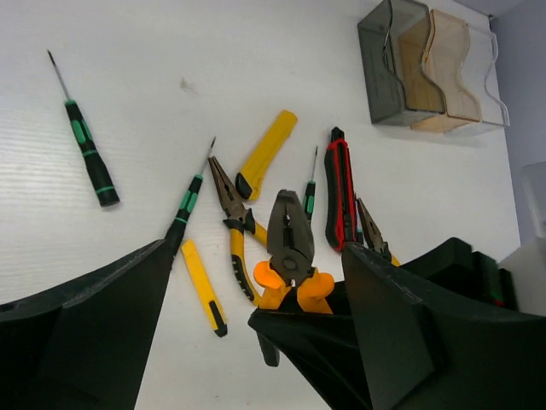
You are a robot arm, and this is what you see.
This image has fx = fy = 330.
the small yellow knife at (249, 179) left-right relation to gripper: left
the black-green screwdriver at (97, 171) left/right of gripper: left
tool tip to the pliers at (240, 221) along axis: 5.0 inches
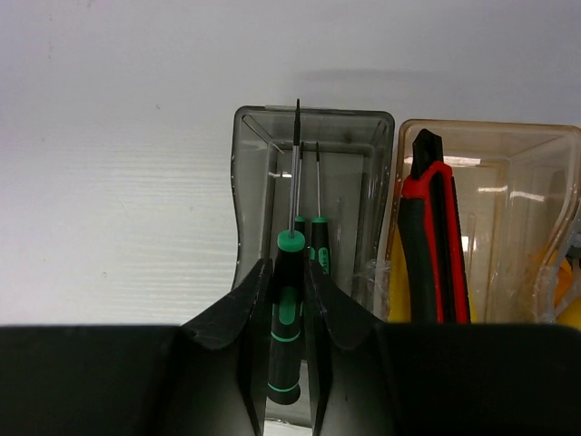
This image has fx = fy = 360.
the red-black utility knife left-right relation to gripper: right
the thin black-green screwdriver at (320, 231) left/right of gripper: right
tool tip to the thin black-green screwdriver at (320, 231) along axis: 2.4 inches
